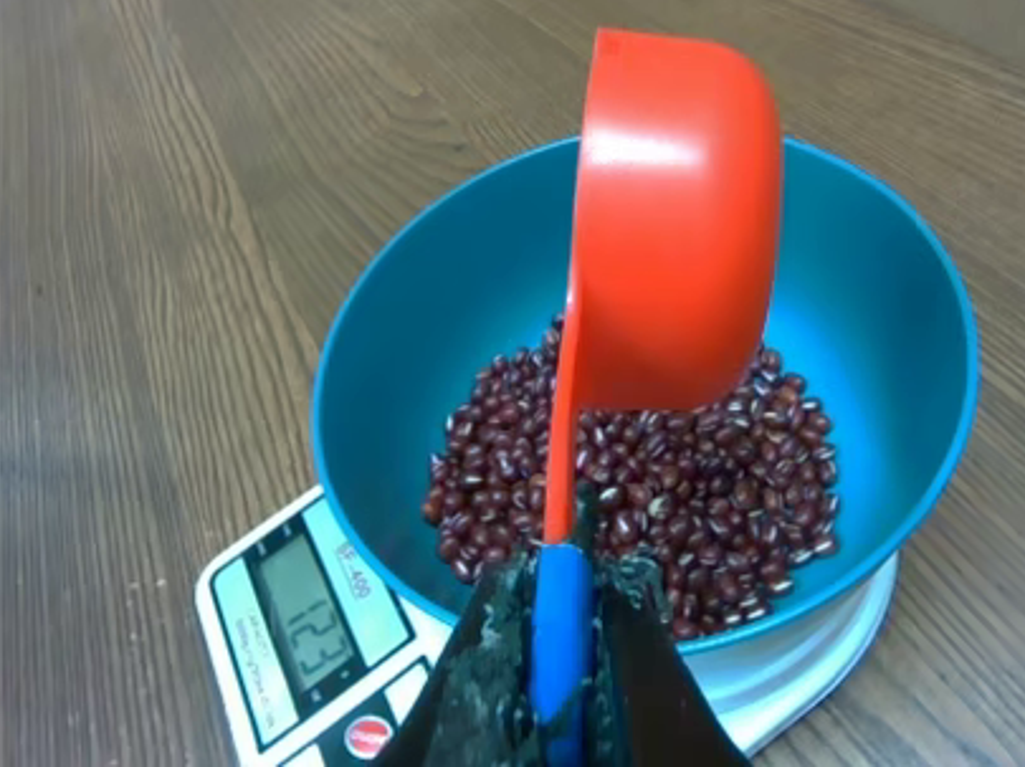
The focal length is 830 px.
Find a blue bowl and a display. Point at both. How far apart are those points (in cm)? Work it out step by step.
Blue bowl: pixel (454, 299), depth ≈ 27.2 cm
Display: pixel (307, 629), depth ≈ 26.6 cm
Gap in the image plane ≈ 11.7 cm
Depth gap = 27.2 − 26.6 = 0.6 cm
Straight-line distance = √(gap in the image plane² + depth gap²) = √(11.7² + 0.6²) = 11.7 cm
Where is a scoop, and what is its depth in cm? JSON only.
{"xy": [679, 170], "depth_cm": 10.9}
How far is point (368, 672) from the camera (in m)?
0.249
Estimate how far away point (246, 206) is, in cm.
45.9
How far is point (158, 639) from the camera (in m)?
0.291
